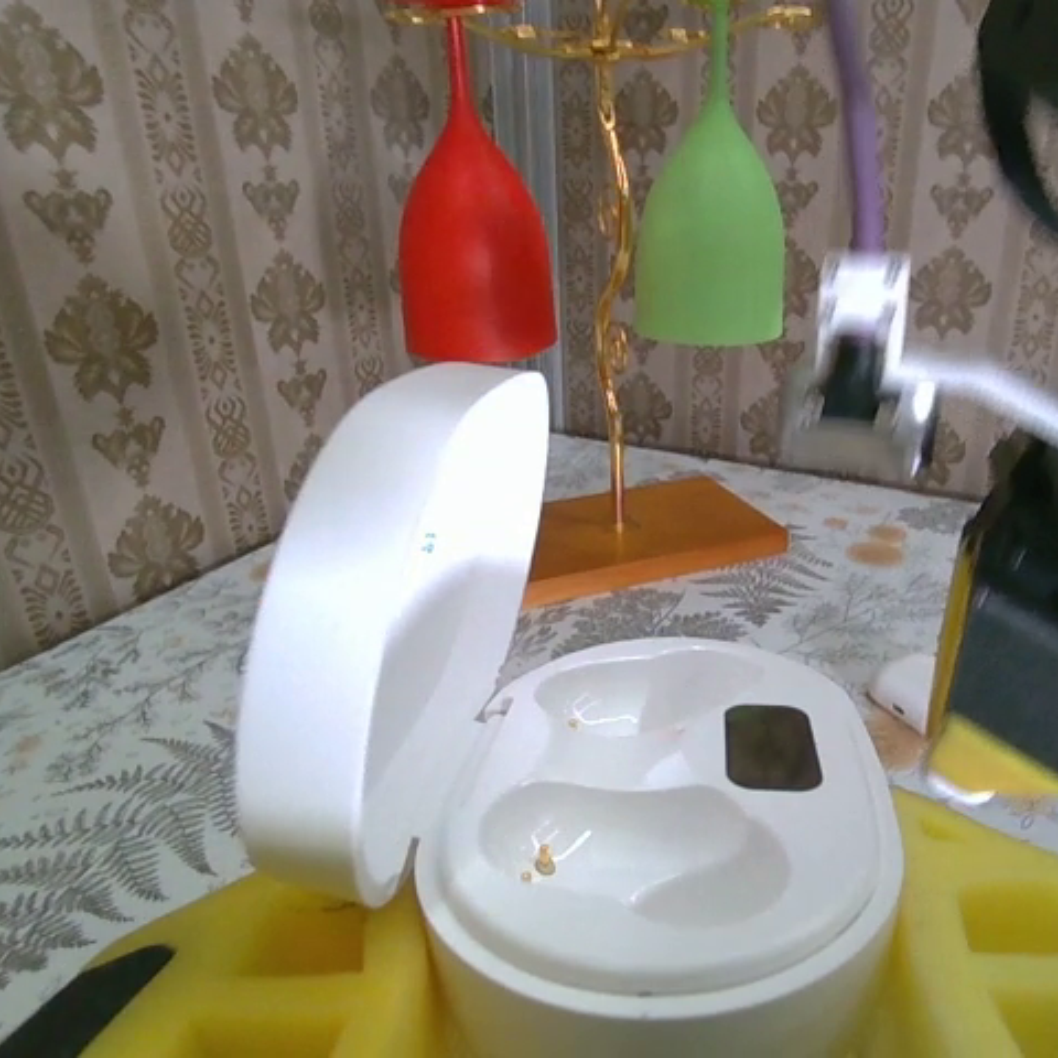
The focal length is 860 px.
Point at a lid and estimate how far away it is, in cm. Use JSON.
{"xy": [393, 594], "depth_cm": 5.2}
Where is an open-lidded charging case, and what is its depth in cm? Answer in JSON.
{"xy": [642, 836], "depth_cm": 6.6}
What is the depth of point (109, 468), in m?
0.519
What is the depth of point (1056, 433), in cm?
19.7
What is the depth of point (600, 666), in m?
0.093
